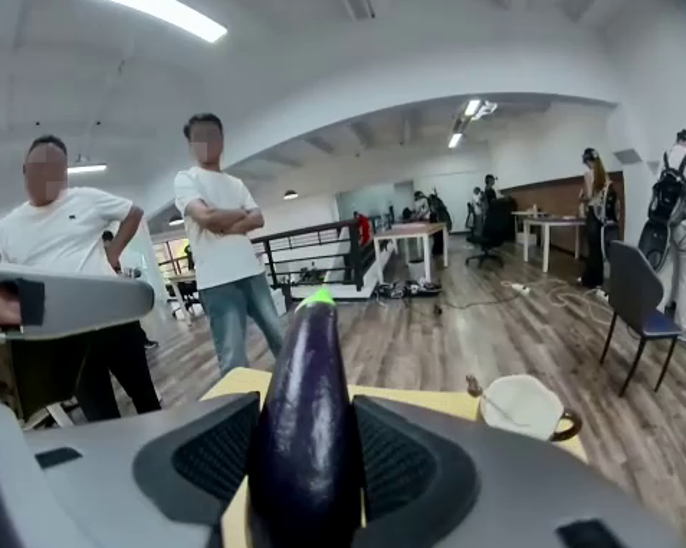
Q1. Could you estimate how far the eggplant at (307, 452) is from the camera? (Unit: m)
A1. 0.07 m

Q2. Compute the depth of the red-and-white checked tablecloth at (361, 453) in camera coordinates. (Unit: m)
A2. Can't see any red-and-white checked tablecloth

